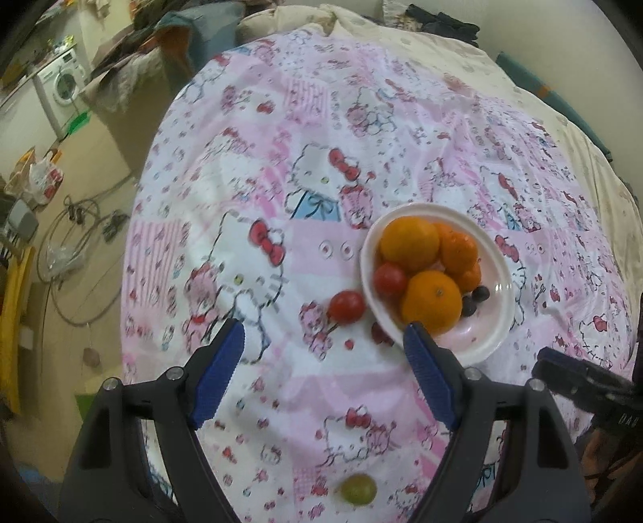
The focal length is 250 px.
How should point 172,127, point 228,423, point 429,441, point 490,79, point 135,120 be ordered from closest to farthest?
point 228,423
point 429,441
point 172,127
point 135,120
point 490,79

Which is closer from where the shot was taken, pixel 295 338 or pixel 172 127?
pixel 295 338

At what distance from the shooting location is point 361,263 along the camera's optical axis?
0.239 metres

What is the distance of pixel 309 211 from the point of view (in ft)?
0.862

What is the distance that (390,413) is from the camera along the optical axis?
187 mm

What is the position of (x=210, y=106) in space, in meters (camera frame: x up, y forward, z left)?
(0.222, 0.287, 0.166)

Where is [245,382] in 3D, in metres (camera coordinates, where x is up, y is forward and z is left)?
(-0.097, 0.170, 0.061)

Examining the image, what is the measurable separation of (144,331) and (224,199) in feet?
0.551

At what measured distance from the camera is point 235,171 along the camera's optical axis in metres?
0.255

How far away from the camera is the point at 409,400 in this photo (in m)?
0.195

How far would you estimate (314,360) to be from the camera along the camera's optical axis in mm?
202

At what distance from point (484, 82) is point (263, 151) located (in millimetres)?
1064

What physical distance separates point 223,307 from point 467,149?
48.3cm

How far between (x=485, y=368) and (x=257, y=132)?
0.413m

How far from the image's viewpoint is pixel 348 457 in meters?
0.160

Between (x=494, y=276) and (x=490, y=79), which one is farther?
(x=490, y=79)

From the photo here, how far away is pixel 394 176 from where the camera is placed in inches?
12.35
